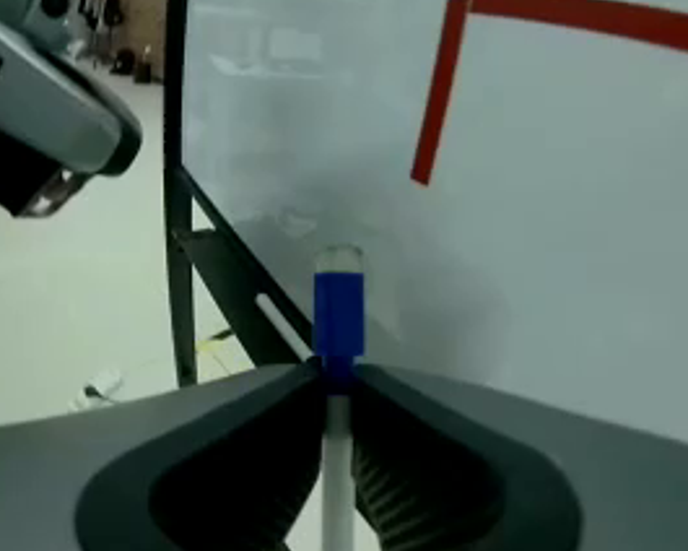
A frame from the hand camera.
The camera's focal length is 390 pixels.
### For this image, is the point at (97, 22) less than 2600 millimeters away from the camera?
No

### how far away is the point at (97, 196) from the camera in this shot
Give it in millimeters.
About 1754 millimeters from the camera.

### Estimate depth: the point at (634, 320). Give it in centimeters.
The camera is 11.3 centimeters from the point at (634, 320).

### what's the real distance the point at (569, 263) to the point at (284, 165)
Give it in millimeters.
Roughly 188 millimeters in a straight line.

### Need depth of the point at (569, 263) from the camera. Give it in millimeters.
126 millimeters or so.

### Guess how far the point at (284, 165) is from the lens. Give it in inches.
I'd estimate 10.0 inches.

